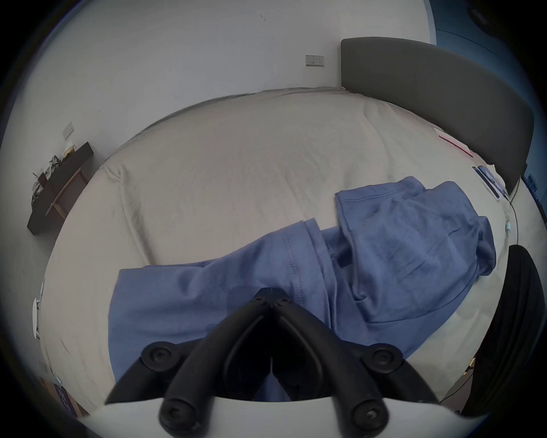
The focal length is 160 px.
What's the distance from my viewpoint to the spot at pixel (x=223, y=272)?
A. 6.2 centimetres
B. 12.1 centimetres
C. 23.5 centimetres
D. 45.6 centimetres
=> B. 12.1 centimetres
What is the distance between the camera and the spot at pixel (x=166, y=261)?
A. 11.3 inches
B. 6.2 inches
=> B. 6.2 inches
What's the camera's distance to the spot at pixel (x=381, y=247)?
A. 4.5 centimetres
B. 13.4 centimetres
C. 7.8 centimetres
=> B. 13.4 centimetres
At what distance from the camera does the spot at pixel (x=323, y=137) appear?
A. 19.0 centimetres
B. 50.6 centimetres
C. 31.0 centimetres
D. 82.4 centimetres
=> C. 31.0 centimetres
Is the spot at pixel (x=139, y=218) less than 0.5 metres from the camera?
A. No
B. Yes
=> B. Yes
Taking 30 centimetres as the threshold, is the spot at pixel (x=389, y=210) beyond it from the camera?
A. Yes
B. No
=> B. No
